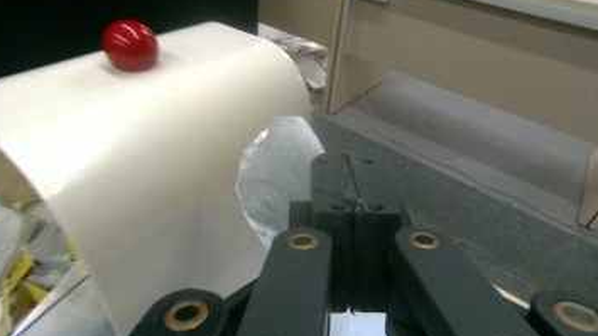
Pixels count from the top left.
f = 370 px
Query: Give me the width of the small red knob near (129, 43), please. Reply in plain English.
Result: A gripper closing on the small red knob near (129, 43) needs an opening of about 2.5 centimeters.
